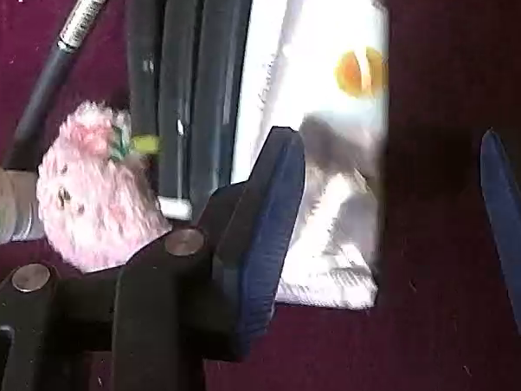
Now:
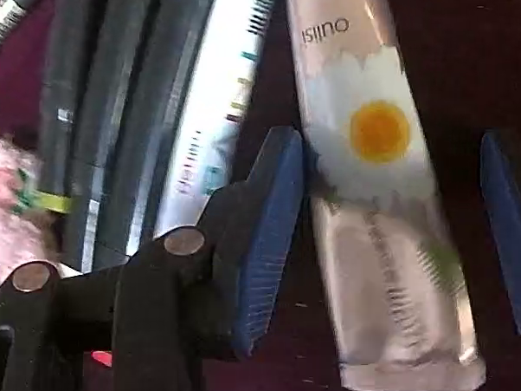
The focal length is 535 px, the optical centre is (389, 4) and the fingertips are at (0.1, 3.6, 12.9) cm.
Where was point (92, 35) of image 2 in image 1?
out of view
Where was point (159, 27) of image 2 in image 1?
out of view
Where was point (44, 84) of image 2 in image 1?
[127, 47]
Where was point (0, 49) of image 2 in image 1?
[88, 36]
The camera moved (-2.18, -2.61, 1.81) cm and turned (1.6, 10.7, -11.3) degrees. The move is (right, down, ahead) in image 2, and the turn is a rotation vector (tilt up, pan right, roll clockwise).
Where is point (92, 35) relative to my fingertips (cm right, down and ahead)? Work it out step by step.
Same point in image 1: out of view, so can't triangulate
Depth ~ 14.0 cm
Right of the camera ~ -8.8 cm
Down from the camera ~ 0.9 cm
From the fingertips = (right, down, depth) - fingertips = (-8.8, 0.9, 14.0) - (0.1, 3.6, 12.9) = (-8.9, -2.7, 1.1) cm
Between the fingers? no
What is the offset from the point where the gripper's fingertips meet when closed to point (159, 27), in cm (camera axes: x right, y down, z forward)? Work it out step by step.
Same point in image 1: out of view, so can't triangulate
Depth ~ 13.5 cm
Right of the camera ~ -6.2 cm
Down from the camera ~ 0.6 cm
From the fingertips = (right, down, depth) - fingertips = (-6.2, 0.6, 13.5) - (0.1, 3.6, 12.9) = (-6.3, -3.0, 0.6) cm
Between the fingers? no
